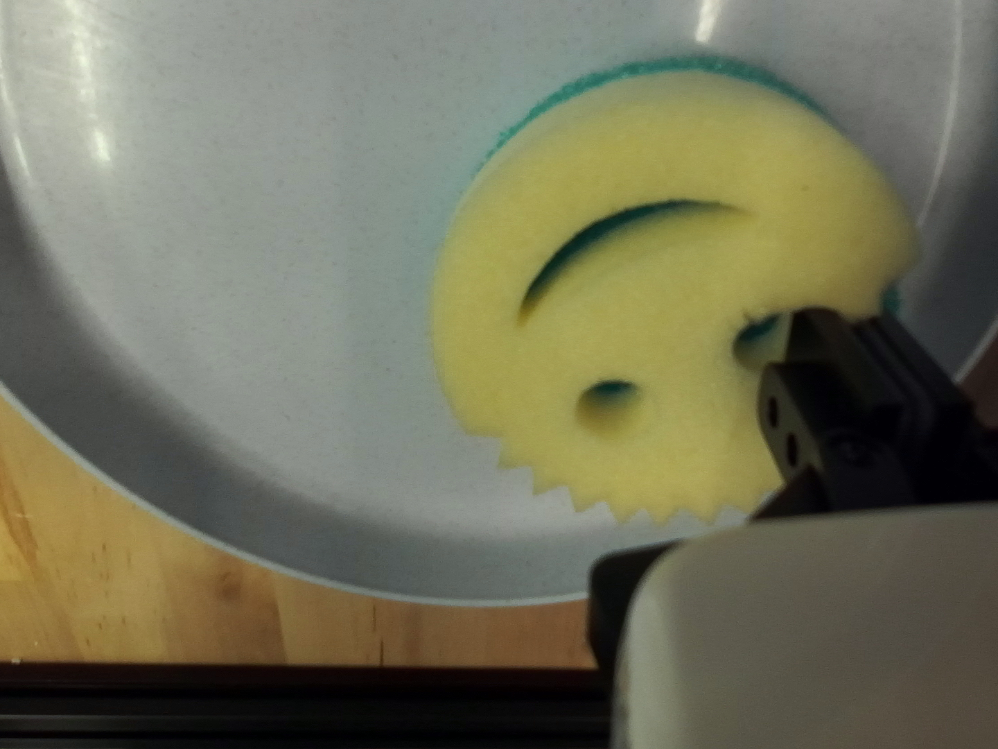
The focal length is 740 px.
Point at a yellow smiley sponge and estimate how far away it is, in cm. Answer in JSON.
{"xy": [659, 279], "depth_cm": 14.3}
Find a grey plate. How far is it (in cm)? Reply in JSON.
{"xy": [229, 250], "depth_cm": 18.1}
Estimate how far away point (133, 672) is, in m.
0.263
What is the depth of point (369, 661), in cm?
26.7
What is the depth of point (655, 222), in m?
0.143
